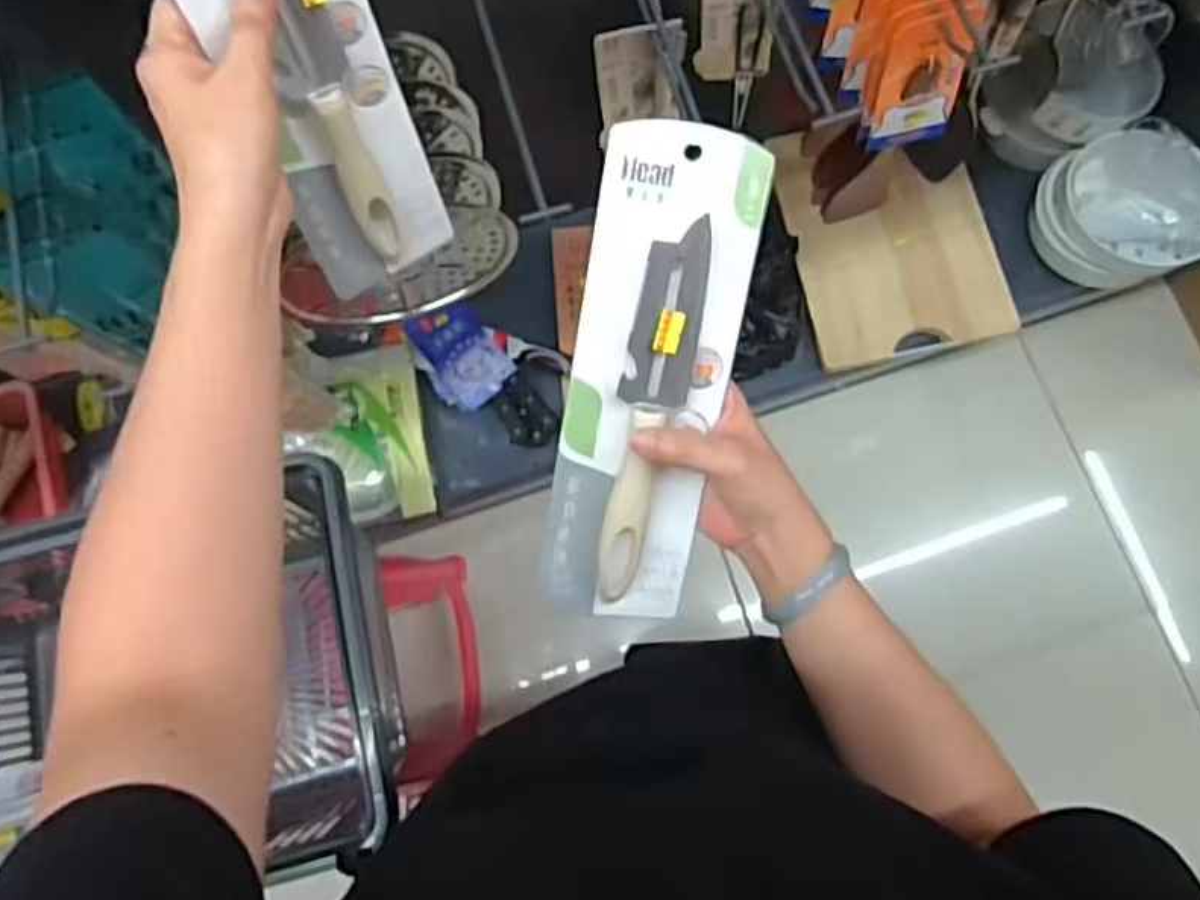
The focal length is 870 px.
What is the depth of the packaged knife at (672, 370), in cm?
48.0
